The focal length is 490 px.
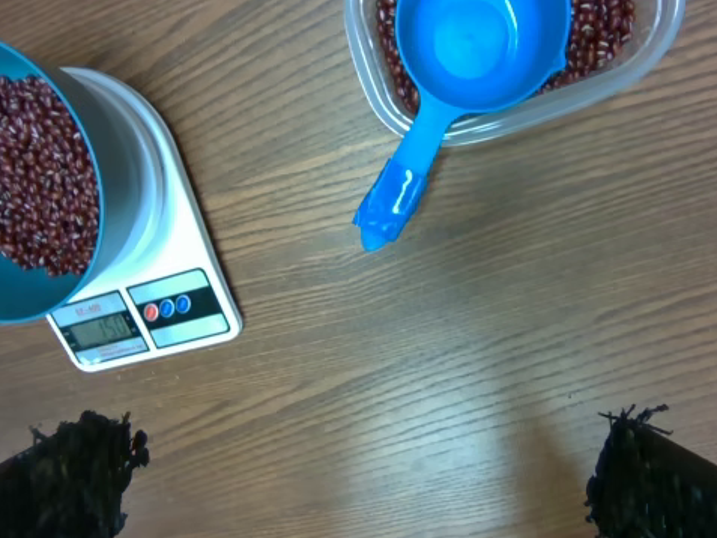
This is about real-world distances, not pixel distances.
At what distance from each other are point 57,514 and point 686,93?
0.365 meters

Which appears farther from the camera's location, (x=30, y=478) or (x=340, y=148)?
(x=340, y=148)

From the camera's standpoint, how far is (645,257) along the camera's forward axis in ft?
1.065

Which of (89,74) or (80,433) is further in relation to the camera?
(89,74)

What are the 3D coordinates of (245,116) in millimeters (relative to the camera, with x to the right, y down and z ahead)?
(-80, -108, 346)

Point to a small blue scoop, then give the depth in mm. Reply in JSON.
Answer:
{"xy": [477, 42], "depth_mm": 263}

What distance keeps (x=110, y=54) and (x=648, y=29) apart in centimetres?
34.4

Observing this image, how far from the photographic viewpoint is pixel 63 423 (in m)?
0.445

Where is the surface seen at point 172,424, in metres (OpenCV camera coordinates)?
(-0.160, 0.134, 0.423)

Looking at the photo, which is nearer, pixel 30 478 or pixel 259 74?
pixel 30 478

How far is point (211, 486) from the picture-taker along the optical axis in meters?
0.433

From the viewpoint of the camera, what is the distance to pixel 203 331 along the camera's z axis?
1.238 ft

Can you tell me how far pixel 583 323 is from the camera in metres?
0.343

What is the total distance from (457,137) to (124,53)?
0.253 m

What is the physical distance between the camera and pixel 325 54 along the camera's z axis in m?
0.328

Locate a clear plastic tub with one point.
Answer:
(651, 53)

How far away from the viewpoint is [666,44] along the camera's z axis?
9.08 inches

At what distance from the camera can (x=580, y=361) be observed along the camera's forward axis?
35.0 cm

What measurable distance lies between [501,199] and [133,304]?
0.284m
